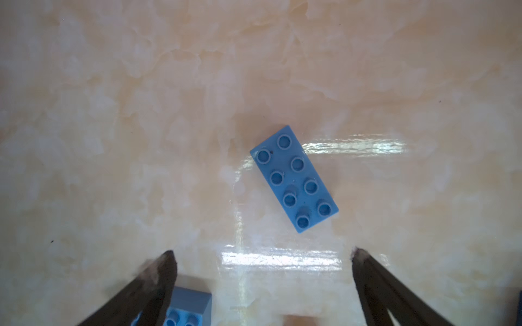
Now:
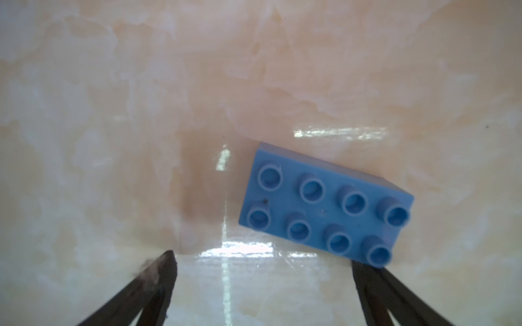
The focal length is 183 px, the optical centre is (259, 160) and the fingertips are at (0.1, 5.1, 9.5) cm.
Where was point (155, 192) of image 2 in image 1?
[218, 156]
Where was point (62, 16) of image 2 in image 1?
[170, 50]
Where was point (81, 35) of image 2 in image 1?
[180, 60]
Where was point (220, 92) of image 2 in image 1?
[262, 89]
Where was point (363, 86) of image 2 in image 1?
[353, 80]
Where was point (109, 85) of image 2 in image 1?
[194, 88]
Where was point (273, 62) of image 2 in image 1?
[295, 68]
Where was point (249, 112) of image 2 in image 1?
[280, 100]
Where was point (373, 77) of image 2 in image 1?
[360, 73]
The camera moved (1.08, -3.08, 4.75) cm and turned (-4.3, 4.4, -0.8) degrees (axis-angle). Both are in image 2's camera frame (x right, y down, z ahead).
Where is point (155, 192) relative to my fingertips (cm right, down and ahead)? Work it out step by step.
Match in image 1: (218, 156)
Lens distortion: small
Without the rotation = (218, 156) rotated by (4.3, -4.4, 0.8) degrees = (203, 141)
Disparity in y = 141 − 192 = -51 px
Pixels from centre = 141 − 160 = -19 px
Depth = (focal length × move down − pixels from centre × move ahead) / disparity = (183 × (-3.08) − (-19) × 4.75) / (-51) = (-563.64 − (-90.25)) / (-51) = -473.39 / (-51) = 9.3 cm
Right of the camera = (x − centre x) × depth / focal length = (155 − 259) × 9.3 / 183 = -5.3 cm
Down from the camera = (y − centre y) × depth / focal length = (192 − 160) × 9.3 / 183 = 1.6 cm
Offset = (right, down, depth) − fingertips = (-5.3, 1.6, 9.3) − (0.1, 5.1, 9.5) = (-5.4, -3.5, -0.2) cm
Between the fingers? no
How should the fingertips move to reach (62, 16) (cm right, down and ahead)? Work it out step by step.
Match in image 1: (170, 50)
Lens distortion: small
Without the rotation = (170, 50) rotated by (4.3, -4.4, 0.8) degrees = (148, 24)
Disparity in x = 148 − 62 = 86 px
Pixels from centre = 148 − 259 = -111 px
Depth = (focal length × move right − pixels from centre × move ahead) / disparity = (183 × 1.08 − (-111) × 4.75) / 86 = (197.64 − (-527.25)) / 86 = 724.89 / 86 = 8.4 cm
Right of the camera ≈ -9.1 cm
Down from the camera ≈ -6.2 cm
Offset = (right, down, depth) − fingertips = (-9.1, -6.2, 8.4) − (0.1, 5.1, 9.5) = (-9.2, -11.3, -1.1) cm
Between the fingers? no
